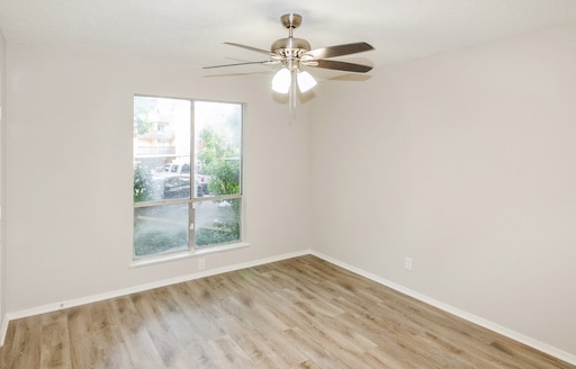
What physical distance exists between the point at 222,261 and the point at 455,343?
2680mm

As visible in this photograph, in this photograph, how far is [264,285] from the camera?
166 inches

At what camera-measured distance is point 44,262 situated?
3318 mm

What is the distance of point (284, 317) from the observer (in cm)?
347

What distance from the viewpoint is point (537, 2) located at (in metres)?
2.47

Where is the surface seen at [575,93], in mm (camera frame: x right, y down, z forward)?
(2168, -690, 2872)

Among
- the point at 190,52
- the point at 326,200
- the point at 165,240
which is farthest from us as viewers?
the point at 326,200

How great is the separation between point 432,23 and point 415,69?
3.70 feet

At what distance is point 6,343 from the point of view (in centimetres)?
276

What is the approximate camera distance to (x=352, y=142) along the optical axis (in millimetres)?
4685

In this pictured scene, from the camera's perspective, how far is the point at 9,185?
3.07 metres

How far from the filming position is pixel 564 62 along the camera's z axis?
2.91 m

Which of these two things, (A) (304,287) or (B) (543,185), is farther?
(A) (304,287)

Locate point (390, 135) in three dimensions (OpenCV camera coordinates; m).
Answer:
(1.18, -0.57, 4.22)

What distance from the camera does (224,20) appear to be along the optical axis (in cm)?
264

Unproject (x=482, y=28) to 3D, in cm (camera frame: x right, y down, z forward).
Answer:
(154, -124, 295)

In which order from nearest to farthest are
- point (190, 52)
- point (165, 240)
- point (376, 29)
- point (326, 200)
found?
1. point (376, 29)
2. point (190, 52)
3. point (165, 240)
4. point (326, 200)

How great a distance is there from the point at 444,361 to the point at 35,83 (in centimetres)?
427

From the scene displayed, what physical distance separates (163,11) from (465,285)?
360 cm

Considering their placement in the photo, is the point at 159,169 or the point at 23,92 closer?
the point at 23,92

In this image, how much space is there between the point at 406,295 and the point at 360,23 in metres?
2.90

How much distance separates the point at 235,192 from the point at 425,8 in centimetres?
308

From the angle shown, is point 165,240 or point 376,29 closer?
point 376,29
